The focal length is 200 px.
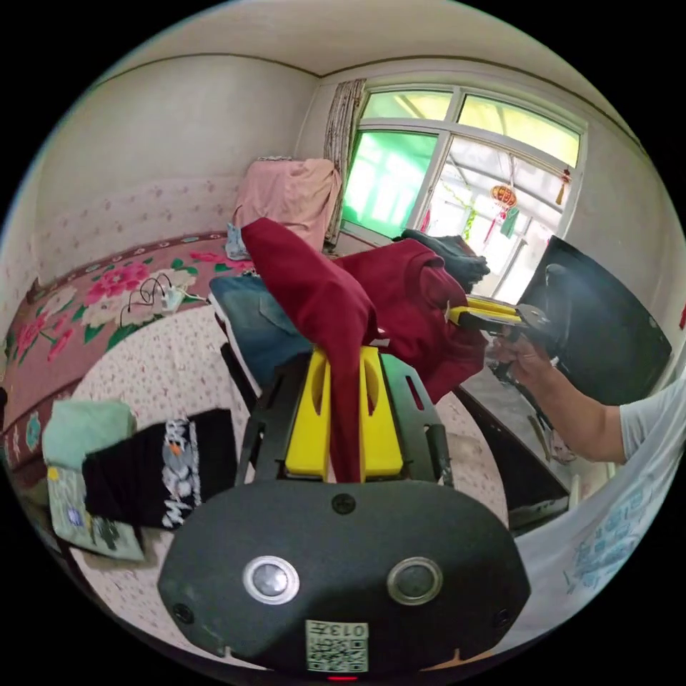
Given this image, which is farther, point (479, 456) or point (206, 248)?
point (206, 248)

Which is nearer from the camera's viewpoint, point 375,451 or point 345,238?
point 375,451

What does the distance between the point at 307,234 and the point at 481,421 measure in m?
1.516

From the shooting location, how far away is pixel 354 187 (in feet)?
4.708

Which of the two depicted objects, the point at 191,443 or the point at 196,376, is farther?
the point at 196,376

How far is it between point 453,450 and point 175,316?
3.015 feet

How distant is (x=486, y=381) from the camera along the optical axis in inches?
26.22

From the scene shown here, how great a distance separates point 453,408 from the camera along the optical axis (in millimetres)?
550

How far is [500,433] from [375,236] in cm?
149.1

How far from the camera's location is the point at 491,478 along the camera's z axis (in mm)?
382

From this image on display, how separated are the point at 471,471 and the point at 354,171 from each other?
6.806 ft

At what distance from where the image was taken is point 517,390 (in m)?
0.684

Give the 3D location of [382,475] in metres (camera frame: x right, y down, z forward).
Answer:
(0.012, 0.044, 0.061)

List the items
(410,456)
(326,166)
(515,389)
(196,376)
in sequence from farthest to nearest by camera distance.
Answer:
(326,166) → (515,389) → (196,376) → (410,456)

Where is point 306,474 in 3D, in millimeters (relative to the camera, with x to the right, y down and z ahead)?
(-14, 43, 60)

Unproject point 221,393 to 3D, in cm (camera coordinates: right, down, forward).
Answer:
(-28.2, 10.5, 40.0)

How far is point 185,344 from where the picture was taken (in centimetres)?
46.2

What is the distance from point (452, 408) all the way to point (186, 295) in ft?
3.593

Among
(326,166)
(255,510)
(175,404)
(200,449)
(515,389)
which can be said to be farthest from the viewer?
(326,166)

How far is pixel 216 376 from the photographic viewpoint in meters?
0.427

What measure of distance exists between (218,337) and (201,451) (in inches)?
13.41

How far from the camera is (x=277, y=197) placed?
46.62 inches

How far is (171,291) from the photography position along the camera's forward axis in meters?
0.612
